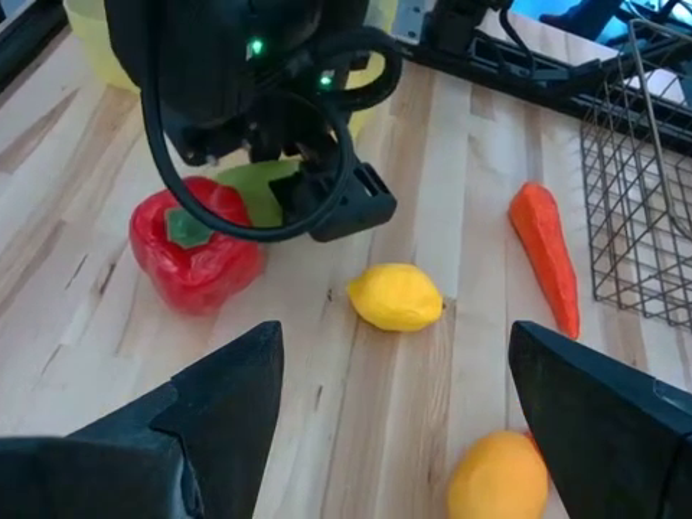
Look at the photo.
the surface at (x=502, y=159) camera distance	489 mm
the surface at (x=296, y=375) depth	321 mm
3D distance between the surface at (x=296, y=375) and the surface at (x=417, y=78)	371 mm
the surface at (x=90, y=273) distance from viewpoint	325 mm
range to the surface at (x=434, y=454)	314 mm
